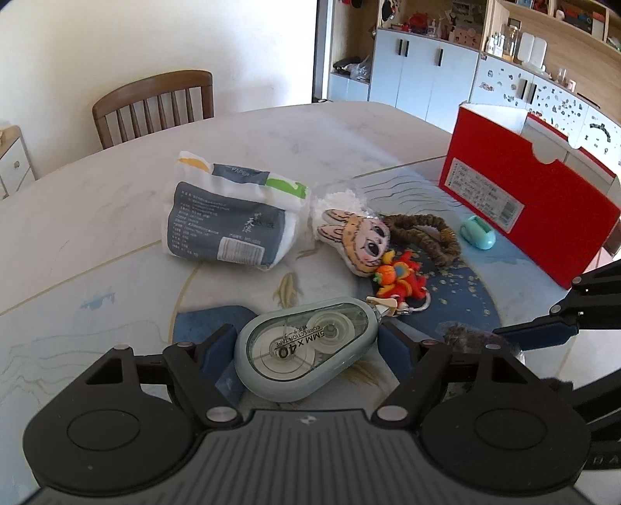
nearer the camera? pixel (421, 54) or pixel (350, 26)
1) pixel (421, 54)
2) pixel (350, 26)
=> 1
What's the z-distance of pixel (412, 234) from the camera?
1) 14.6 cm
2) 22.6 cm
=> 2
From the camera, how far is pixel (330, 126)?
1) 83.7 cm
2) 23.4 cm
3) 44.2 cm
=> 3
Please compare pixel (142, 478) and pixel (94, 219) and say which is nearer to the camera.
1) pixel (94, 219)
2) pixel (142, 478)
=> 2
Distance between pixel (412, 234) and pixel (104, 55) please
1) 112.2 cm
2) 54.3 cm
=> 1
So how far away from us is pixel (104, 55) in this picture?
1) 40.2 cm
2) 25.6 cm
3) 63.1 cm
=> 3
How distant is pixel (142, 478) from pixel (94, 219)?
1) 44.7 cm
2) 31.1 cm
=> 2
